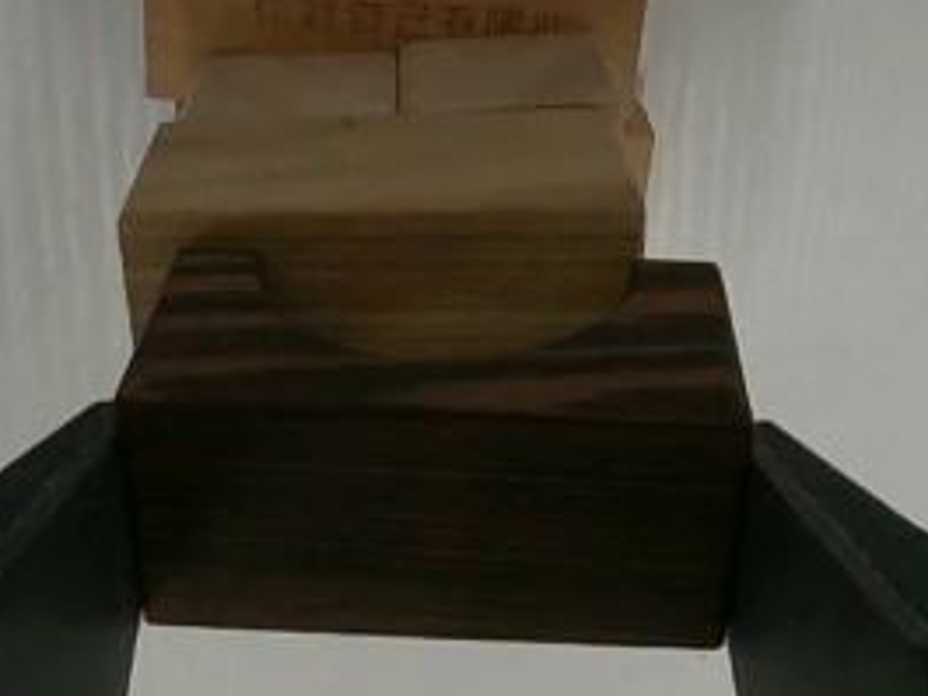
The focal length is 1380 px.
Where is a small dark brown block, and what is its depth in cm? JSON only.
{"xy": [320, 487], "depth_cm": 13.0}
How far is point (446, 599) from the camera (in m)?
0.14
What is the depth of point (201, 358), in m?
0.13
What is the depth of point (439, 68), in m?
0.20
